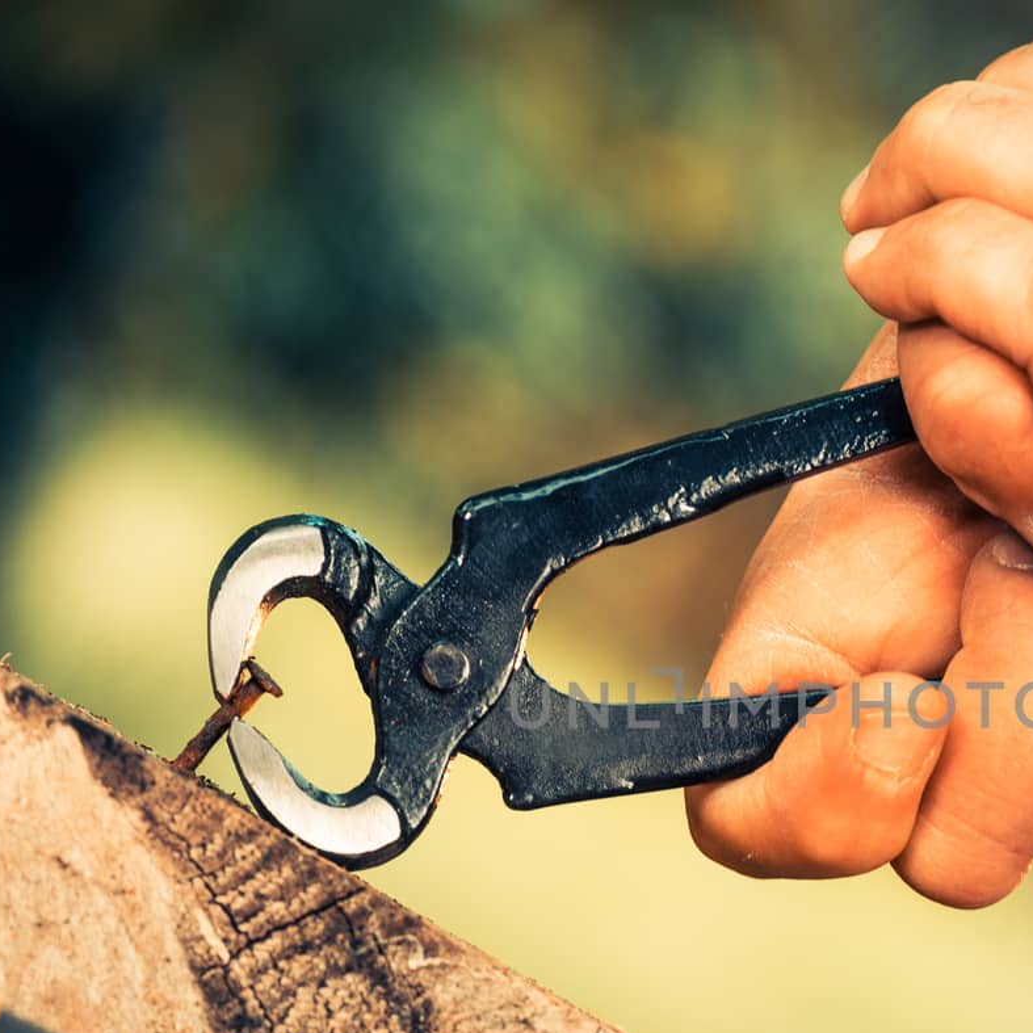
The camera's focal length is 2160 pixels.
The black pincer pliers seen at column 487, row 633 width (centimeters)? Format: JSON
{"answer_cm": 4.4}
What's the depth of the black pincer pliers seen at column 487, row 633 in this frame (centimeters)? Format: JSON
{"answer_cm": 29.9}
